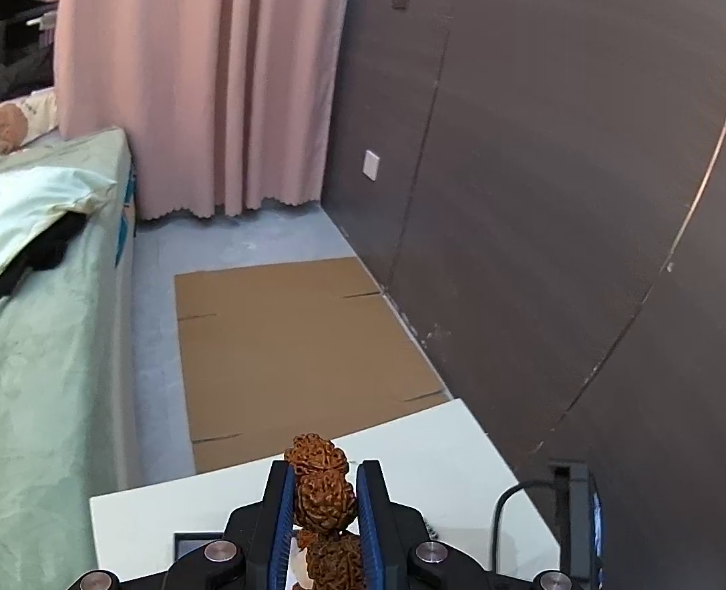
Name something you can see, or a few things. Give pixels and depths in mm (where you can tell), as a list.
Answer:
- black open box [196, 545]
- brown knobbly bead bracelet [323, 490]
- cable [495, 526]
- white table [453, 457]: 423 mm
- dark wall panel [620, 203]: 591 mm

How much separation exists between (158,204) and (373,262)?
0.876 m

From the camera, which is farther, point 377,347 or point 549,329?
point 377,347

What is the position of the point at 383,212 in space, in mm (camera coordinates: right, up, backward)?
(69, 273, -1349)

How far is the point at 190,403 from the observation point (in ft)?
2.997

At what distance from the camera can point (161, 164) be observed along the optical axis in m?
1.372

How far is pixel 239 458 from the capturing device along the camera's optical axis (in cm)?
82.2

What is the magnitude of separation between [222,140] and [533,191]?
113.2 centimetres

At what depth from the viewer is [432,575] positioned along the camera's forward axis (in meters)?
0.064

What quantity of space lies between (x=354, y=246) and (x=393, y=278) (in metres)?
0.304

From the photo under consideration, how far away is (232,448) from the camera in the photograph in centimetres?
83.9

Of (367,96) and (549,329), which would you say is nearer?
(549,329)

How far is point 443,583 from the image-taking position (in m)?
0.061

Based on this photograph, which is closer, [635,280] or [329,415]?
[635,280]

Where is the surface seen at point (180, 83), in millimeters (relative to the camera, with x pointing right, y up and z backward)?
(-613, 786, -1229)

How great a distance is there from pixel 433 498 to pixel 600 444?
18.23 inches

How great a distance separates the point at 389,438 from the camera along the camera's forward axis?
0.430 m

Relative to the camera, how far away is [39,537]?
0.246 metres
